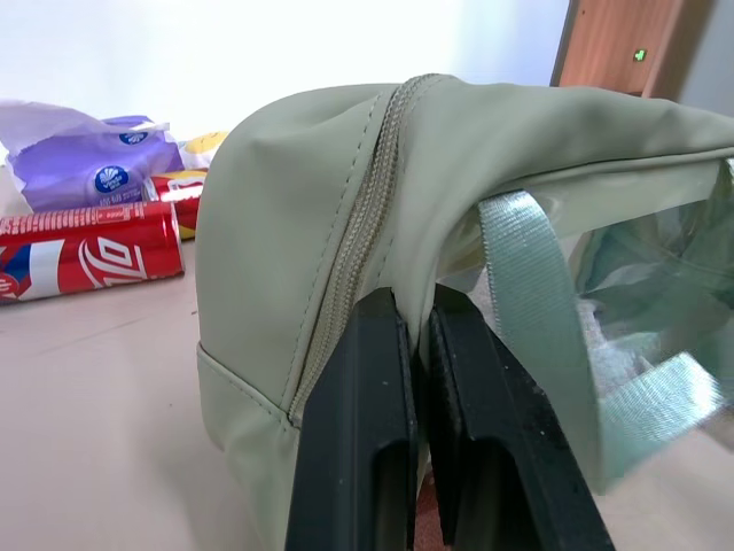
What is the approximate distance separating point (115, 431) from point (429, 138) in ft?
0.686

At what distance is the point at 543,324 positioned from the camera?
0.298 feet

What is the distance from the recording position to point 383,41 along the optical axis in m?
0.767

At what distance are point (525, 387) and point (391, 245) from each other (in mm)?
47

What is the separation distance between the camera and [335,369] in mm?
69

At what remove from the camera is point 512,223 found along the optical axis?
9.0 centimetres

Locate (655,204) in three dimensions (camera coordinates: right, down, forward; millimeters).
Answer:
(78, -19, 122)

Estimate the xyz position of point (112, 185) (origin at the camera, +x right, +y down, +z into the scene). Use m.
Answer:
(-0.207, -0.074, 0.366)

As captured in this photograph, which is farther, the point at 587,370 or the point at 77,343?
the point at 77,343

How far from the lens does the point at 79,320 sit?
0.294 m

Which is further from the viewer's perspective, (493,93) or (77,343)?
(77,343)

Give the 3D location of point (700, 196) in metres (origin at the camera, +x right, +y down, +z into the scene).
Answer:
(0.096, -0.023, 0.130)

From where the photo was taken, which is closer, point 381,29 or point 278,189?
point 278,189

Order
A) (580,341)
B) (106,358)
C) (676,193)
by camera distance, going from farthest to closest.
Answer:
(106,358)
(676,193)
(580,341)

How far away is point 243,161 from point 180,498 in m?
0.149

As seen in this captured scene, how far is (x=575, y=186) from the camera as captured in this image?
0.348 feet

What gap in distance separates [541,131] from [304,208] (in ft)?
0.193

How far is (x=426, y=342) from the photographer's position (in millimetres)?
84

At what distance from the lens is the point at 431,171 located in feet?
0.320

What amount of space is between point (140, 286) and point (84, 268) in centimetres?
4.0

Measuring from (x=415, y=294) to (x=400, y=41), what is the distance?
815 mm

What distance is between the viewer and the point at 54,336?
0.916ft

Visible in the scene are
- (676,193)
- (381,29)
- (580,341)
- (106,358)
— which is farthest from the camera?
(381,29)
